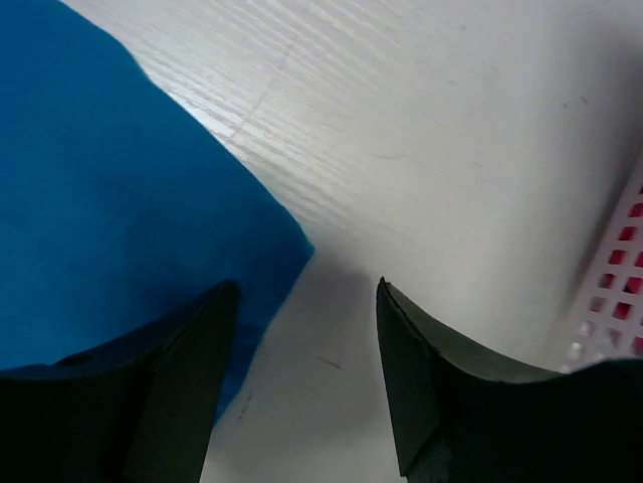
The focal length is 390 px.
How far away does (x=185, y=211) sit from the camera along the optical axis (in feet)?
0.47

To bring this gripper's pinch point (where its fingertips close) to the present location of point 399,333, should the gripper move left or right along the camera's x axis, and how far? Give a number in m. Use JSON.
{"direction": "right", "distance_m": 0.027}

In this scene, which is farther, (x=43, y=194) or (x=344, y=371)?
(x=344, y=371)

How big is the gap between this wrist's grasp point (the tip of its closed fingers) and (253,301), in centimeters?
2.1

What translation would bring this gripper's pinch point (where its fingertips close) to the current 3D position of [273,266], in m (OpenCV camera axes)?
(-0.012, -0.009, 0.004)

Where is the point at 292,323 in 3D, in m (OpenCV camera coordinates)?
(-0.012, 0.030, 0.158)

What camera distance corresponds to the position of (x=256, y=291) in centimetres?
15.3

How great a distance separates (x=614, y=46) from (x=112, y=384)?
0.22 m

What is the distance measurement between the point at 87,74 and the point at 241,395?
12.9cm

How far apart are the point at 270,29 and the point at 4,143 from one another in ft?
0.32

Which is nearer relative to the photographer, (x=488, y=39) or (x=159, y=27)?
(x=159, y=27)

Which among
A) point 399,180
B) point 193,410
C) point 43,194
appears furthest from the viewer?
point 399,180

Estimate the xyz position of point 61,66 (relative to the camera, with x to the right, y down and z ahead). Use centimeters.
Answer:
(-8.6, -6.0, 12.9)

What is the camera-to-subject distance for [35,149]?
130 millimetres

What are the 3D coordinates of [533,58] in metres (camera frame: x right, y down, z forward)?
(0.090, -0.080, 0.165)

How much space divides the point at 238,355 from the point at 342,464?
0.224ft

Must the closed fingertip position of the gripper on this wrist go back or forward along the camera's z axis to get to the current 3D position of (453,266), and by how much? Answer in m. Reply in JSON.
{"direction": "forward", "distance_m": 0.020}

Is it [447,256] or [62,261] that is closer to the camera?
[62,261]

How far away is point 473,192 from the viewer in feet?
0.55

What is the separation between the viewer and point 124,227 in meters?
0.14

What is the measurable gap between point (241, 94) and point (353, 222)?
0.210 ft

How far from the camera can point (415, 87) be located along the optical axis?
0.513 feet

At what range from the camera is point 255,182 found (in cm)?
14.7

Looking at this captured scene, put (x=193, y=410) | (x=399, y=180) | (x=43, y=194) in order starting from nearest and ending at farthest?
(x=193, y=410) < (x=43, y=194) < (x=399, y=180)

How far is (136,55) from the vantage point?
0.14m

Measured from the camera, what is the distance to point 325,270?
0.16 m

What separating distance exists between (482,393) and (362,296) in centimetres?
11.0
